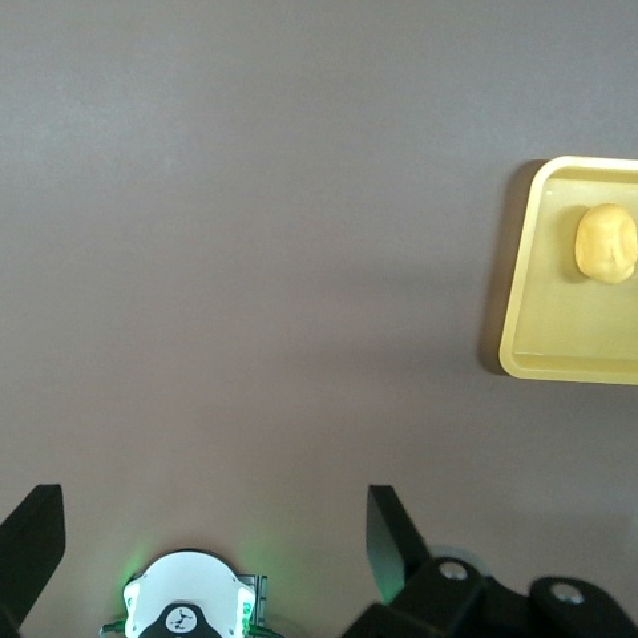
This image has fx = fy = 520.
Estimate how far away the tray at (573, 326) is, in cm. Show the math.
Physical size ≈ 26.0 cm
Edge pixels: (584, 380), (596, 158)
Size in pixels = √((596 - 584)² + (380 - 158)²) = 222 px
Distance = focal length · physical size / size in pixels = 520 · 26.0 / 222 = 60.9 cm
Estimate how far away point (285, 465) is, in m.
0.682
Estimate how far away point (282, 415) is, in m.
0.664
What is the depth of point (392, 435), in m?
0.669
